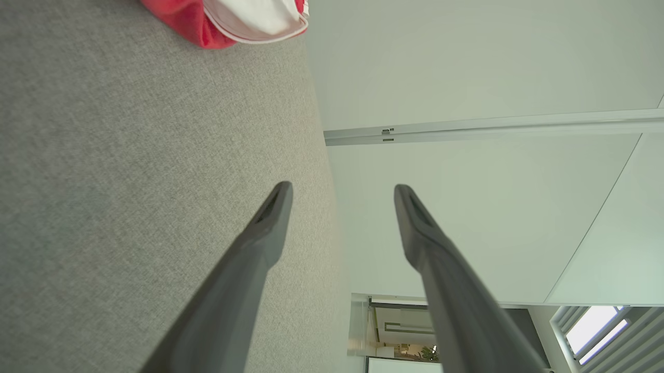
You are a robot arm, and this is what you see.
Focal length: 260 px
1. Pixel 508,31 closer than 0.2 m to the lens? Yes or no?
No
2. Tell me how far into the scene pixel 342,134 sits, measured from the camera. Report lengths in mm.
Roughly 816 mm from the viewpoint.
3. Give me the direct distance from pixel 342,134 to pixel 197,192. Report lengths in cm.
Straight line: 69.8 cm.
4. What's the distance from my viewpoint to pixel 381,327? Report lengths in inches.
168.1 in from the camera.
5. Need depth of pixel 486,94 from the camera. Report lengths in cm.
About 66.3 cm from the camera.
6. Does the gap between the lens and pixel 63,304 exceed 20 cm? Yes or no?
No
